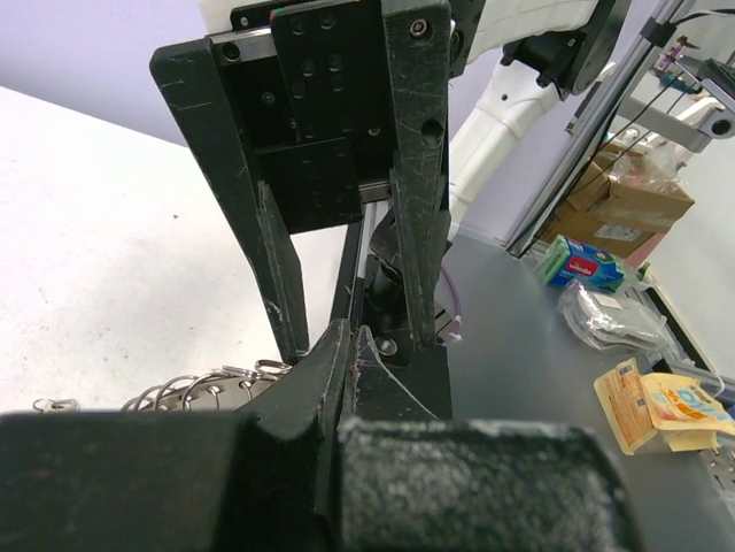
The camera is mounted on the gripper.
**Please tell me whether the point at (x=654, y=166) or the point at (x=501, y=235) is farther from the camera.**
The point at (x=654, y=166)

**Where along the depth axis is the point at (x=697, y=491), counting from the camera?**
21.9 inches

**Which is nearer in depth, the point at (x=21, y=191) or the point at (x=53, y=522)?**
The point at (x=53, y=522)

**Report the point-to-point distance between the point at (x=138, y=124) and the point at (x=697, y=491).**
39.5 inches

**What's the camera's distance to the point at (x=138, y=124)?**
31.1 inches

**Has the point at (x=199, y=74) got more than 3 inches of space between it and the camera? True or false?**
True

